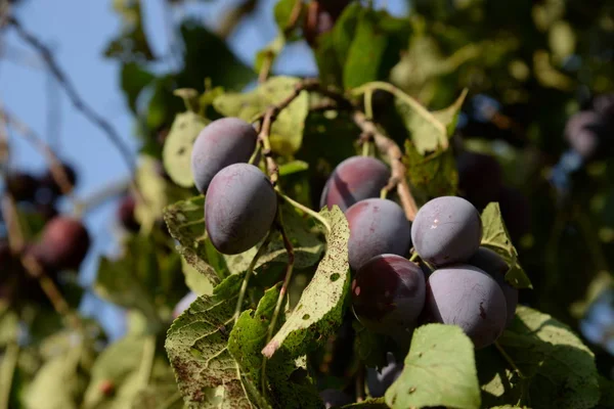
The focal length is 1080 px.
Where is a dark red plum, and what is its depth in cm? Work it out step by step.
Pixel: (238, 208)
Edges: (229, 254), (249, 165)
Span in the image = √((249 - 229)² + (254 - 165)²) = 91 px
Physical span ≈ 4.1 cm
Distance from the camera = focal length × physical span / span in the image = 1080 × 4.1 / 91 = 48.7 cm
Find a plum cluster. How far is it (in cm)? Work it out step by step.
Pixel: (443, 288)
Edges: (351, 254), (517, 297)
Span in the image = √((517 - 351)² + (297 - 254)²) = 171 px
Physical span ≈ 7.5 cm
Distance from the camera = focal length × physical span / span in the image = 1080 × 7.5 / 171 = 47.4 cm
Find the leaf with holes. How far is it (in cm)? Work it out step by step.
Pixel: (318, 296)
Edges: (294, 356), (347, 221)
Span in the image = √((347 - 294)² + (356 - 221)²) = 145 px
Physical span ≈ 6.2 cm
Distance from the camera = focal length × physical span / span in the image = 1080 × 6.2 / 145 = 46.2 cm
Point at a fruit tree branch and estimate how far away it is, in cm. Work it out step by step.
Pixel: (73, 93)
Edges: (11, 15), (134, 169)
Span in the image = √((134 - 11)² + (169 - 15)²) = 197 px
Physical span ≈ 14.2 cm
Distance from the camera = focal length × physical span / span in the image = 1080 × 14.2 / 197 = 77.8 cm
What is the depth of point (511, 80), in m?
0.930
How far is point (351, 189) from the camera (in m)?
0.535
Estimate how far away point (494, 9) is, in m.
0.952
